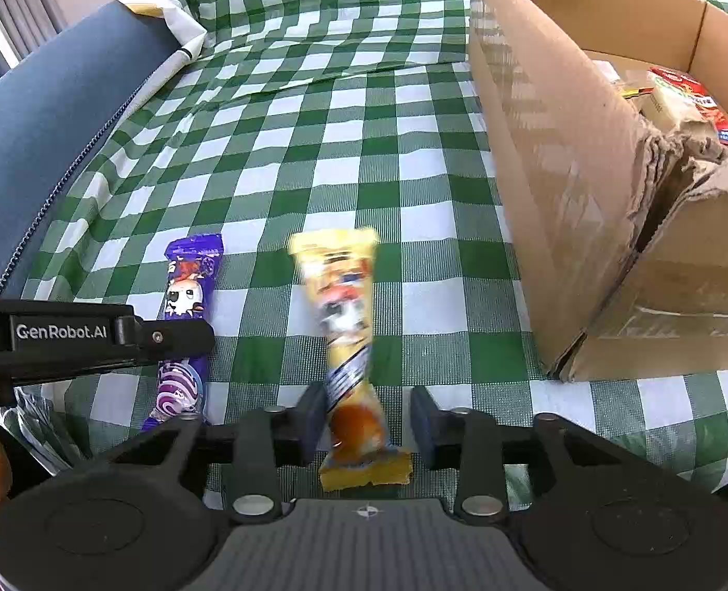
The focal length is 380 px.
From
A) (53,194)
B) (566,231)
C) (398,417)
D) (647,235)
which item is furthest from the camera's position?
(53,194)

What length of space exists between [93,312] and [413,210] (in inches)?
7.48

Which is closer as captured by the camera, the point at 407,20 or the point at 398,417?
the point at 398,417

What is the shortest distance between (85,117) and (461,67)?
416mm

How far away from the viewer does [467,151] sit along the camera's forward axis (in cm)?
26.9

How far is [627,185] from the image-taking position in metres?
0.08

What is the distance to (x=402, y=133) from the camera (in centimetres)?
29.5

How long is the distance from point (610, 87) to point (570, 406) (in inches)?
5.46

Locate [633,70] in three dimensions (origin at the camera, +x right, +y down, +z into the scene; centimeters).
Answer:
(27.9, -23.6, 28.0)

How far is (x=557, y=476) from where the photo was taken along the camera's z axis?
6.0 cm

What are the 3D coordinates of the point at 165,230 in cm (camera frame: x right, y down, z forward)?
(-15.2, -5.1, 26.9)

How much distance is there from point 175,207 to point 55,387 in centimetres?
16.8

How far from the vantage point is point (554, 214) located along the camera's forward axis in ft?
0.46

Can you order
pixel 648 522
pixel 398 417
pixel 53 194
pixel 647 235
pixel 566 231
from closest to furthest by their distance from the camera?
pixel 648 522
pixel 647 235
pixel 566 231
pixel 398 417
pixel 53 194

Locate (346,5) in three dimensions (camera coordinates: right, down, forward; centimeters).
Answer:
(-2.7, -44.2, 47.1)

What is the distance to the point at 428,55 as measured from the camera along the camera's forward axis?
365mm

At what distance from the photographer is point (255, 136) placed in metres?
0.32

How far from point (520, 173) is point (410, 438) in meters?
0.14

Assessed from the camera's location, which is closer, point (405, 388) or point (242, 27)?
point (405, 388)

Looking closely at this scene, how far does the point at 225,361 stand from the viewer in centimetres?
20.1

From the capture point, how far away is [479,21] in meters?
0.24

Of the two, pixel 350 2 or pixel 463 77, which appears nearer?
pixel 463 77

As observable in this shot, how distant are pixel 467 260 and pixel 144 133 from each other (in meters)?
0.39
